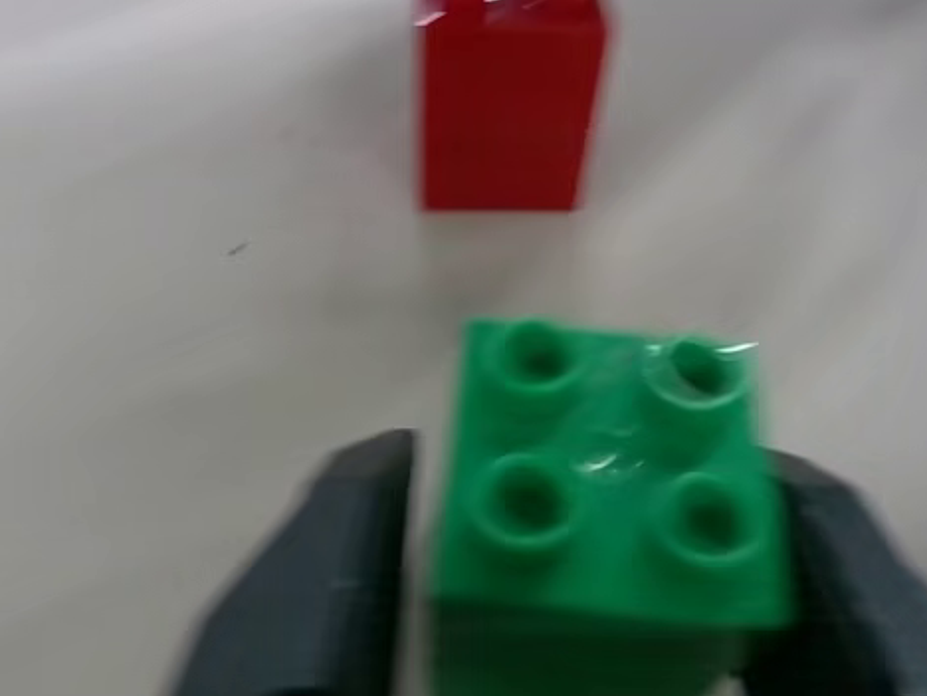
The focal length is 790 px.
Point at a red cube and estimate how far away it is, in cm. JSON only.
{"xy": [512, 20], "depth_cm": 12.5}
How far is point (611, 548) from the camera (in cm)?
7.4
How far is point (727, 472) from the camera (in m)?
0.078
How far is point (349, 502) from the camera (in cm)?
7.7
